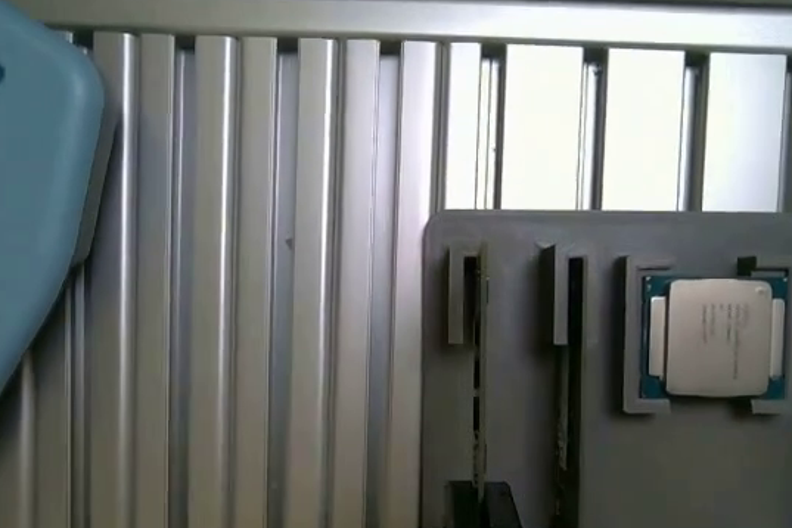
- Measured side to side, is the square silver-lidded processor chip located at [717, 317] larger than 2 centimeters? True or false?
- True.
